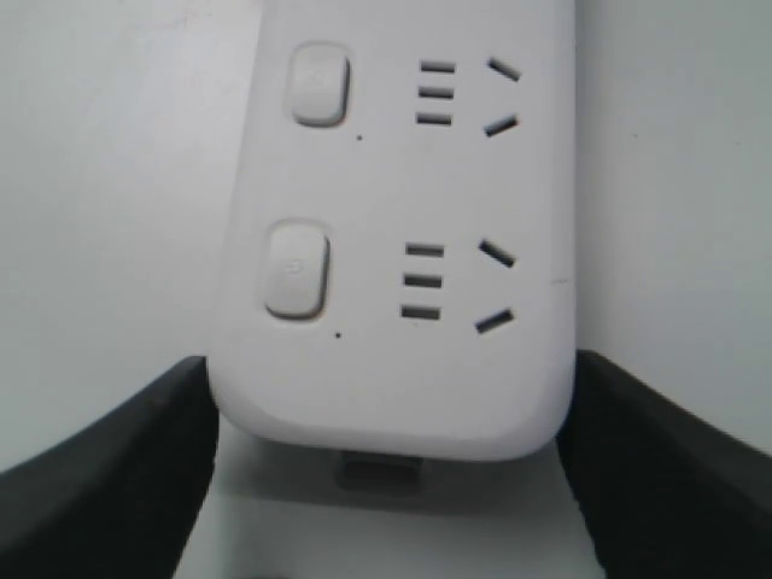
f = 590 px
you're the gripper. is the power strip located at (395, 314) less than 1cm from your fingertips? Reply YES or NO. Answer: NO
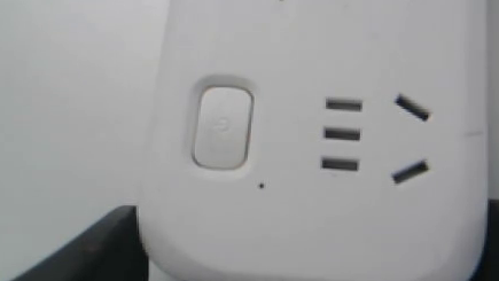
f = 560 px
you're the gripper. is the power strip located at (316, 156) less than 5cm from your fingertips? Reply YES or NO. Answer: YES
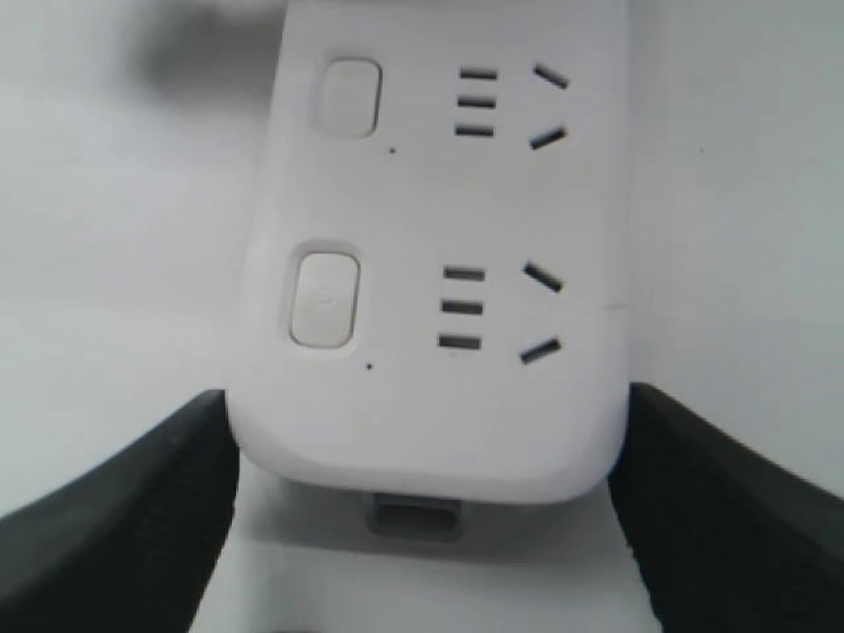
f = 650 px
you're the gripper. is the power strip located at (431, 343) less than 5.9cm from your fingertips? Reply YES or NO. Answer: YES
